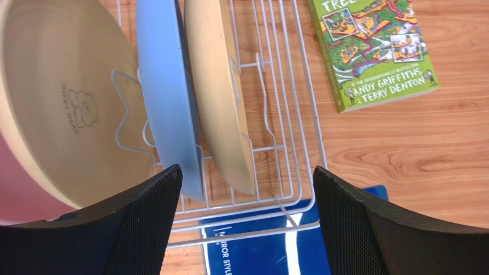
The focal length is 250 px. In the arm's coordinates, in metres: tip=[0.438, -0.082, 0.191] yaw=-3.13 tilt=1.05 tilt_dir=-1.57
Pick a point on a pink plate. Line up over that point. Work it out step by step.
Pink plate: at (11, 192)
Where the gripper would land: (246, 171)
Gap right in the picture ≈ -0.194 m
Gap up in the picture ≈ -0.018 m
Picture right, in the arm's axes = (cos(yaw), sin(yaw)) = (cos(-3.13), sin(-3.13)) = (-1.000, -0.012)
Picture up, in the arm's axes = (-sin(yaw), cos(yaw)) = (0.012, -1.000)
Move = gap right · picture right + gap up · picture up = -0.194 · (-1.000, -0.012) + (-0.018) · (0.012, -1.000) = (0.194, 0.020) m
Target = tip + move = (0.438, -0.082) + (0.194, 0.020) = (0.632, -0.062) m
Length of the move = √(0.194² + 0.020²) = 0.195 m
Lined up before the move (within 0.02 m)? 0.195 ≥ 0.02, so no
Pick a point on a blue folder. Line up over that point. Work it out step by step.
Blue folder: at (269, 252)
Where the gripper would land: (246, 171)
Gap right in the picture ≈ 0.033 m
Gap up in the picture ≈ -0.092 m
Picture right, in the arm's axes = (cos(yaw), sin(yaw)) = (cos(-3.13), sin(-3.13)) = (-1.000, -0.012)
Picture up, in the arm's axes = (-sin(yaw), cos(yaw)) = (0.012, -1.000)
Move = gap right · picture right + gap up · picture up = 0.033 · (-1.000, -0.012) + (-0.092) · (0.012, -1.000) = (-0.034, 0.092) m
Target = tip + move = (0.438, -0.082) + (-0.034, 0.092) = (0.404, 0.010) m
Length of the move = √((-0.034)² + 0.092²) = 0.098 m
Lined up before the move (within 0.02 m)? 0.098 ≥ 0.02, so no
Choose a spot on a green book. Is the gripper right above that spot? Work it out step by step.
Green book: at (373, 51)
Where the gripper would land: (246, 171)
Gap right in the picture ≈ 0.168 m
Gap up in the picture ≈ 0.166 m
Picture right, in the arm's axes = (cos(yaw), sin(yaw)) = (cos(-3.13), sin(-3.13)) = (-1.000, -0.012)
Picture up, in the arm's axes = (-sin(yaw), cos(yaw)) = (0.012, -1.000)
Move = gap right · picture right + gap up · picture up = 0.168 · (-1.000, -0.012) + 0.166 · (0.012, -1.000) = (-0.166, -0.168) m
Target = tip + move = (0.438, -0.082) + (-0.166, -0.168) = (0.272, -0.250) m
Length of the move = √((-0.166)² + (-0.168)²) = 0.236 m
Lined up (within 0.02 m)? 0.236 ≥ 0.02, so no
